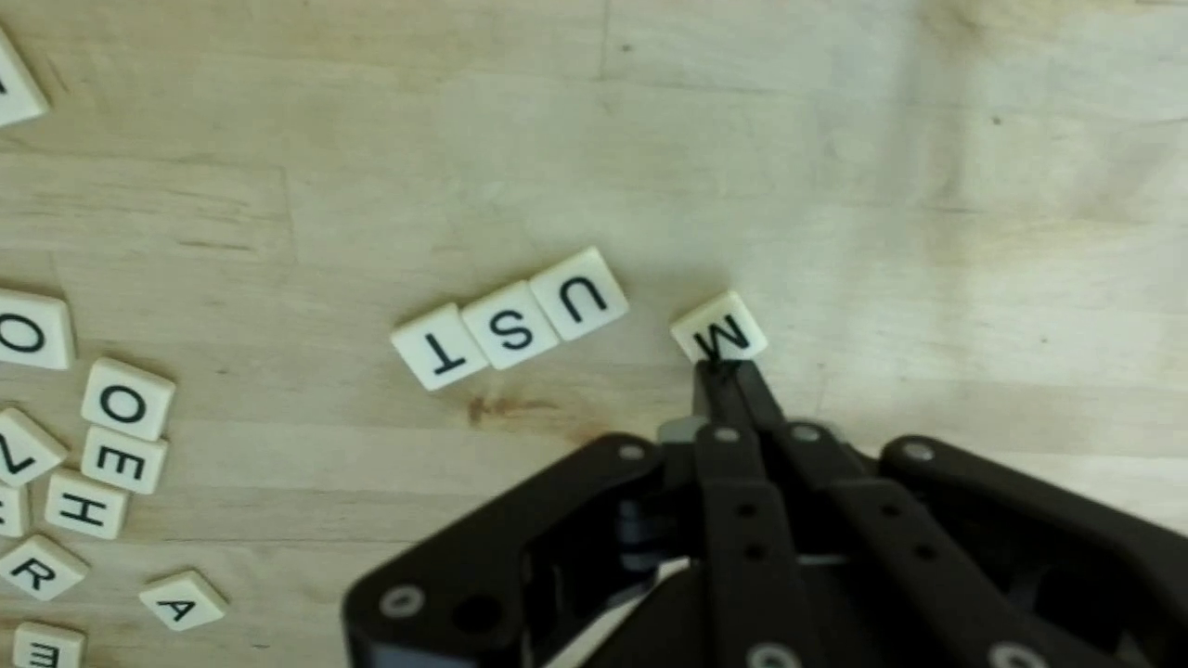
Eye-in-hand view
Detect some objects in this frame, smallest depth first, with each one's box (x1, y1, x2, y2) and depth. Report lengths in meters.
- white letter tile: [0, 31, 49, 127], 0.138 m
- white letter tile: [0, 289, 75, 369], 0.163 m
- white letter tile: [529, 247, 629, 341], 0.165 m
- white letter tile: [461, 281, 560, 369], 0.167 m
- white letter tile: [391, 303, 489, 392], 0.170 m
- white letter tile: [671, 291, 768, 362], 0.172 m
- white letter tile: [82, 358, 175, 442], 0.173 m
- white letter tile: [0, 408, 68, 487], 0.180 m
- white letter tile: [80, 426, 168, 495], 0.182 m
- white letter tile: [45, 469, 130, 540], 0.189 m
- white letter tile: [0, 483, 31, 537], 0.189 m
- white letter tile: [0, 535, 89, 601], 0.200 m
- white letter tile: [139, 571, 228, 631], 0.208 m

